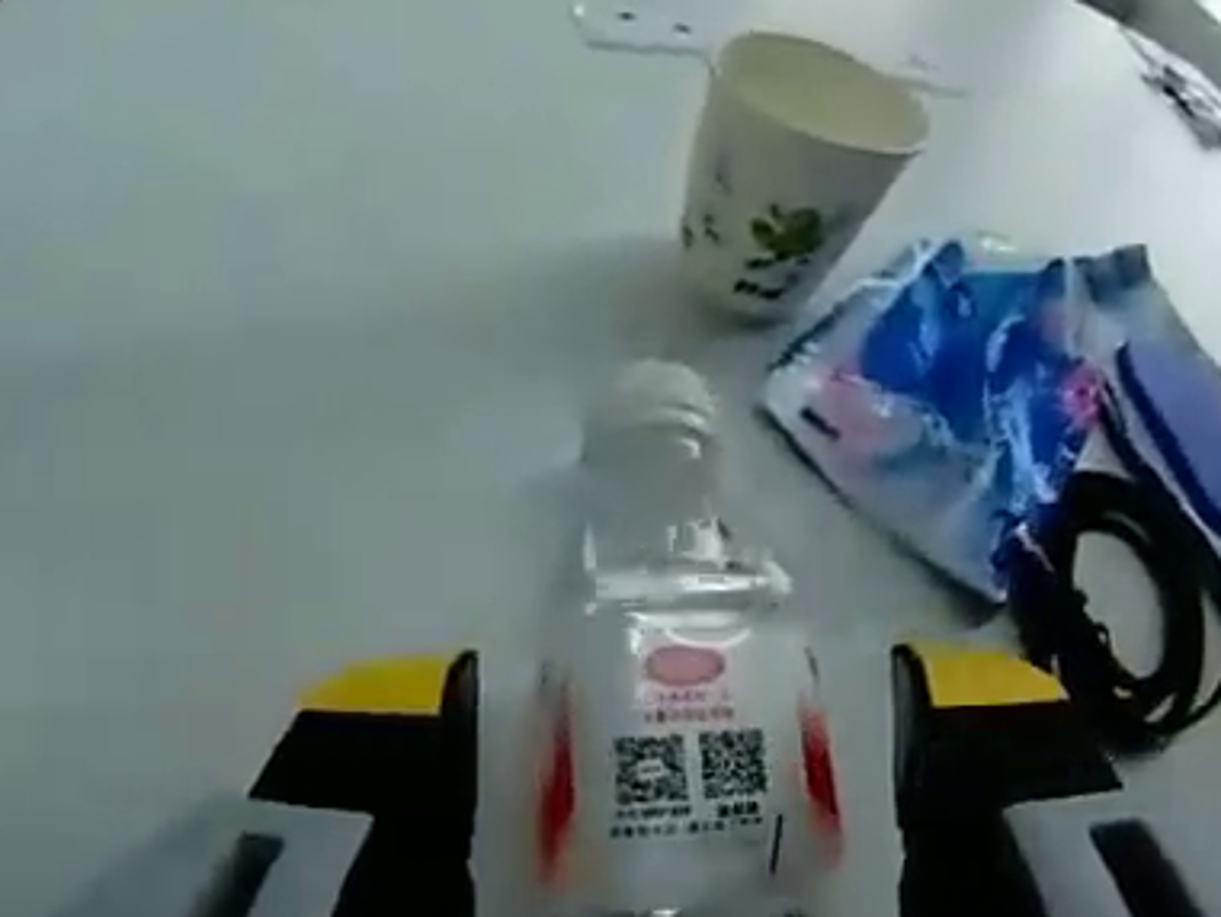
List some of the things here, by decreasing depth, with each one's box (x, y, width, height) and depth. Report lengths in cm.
- blue plastic packet: [763, 240, 343, 360]; 20.5 cm
- white paper cup: [679, 32, 250, 289]; 17.0 cm

